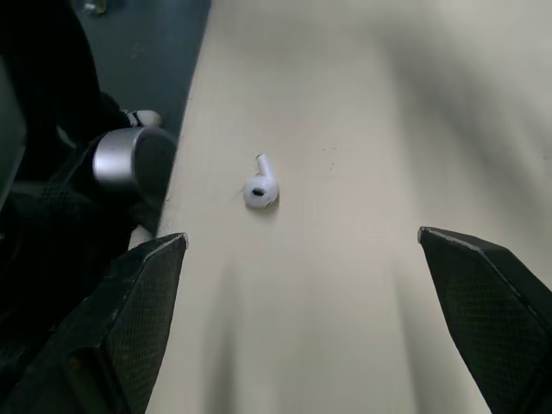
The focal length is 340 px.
Measured from the camera, the closer of the surface at (528, 285) and the loose earbud seen at (260, 189) is the surface at (528, 285).
The distance between the lens and the surface at (280, 265) is 14.9 centimeters.
Seen from the camera, of the surface at (276, 195) and the surface at (209, 62) the further one is the surface at (209, 62).
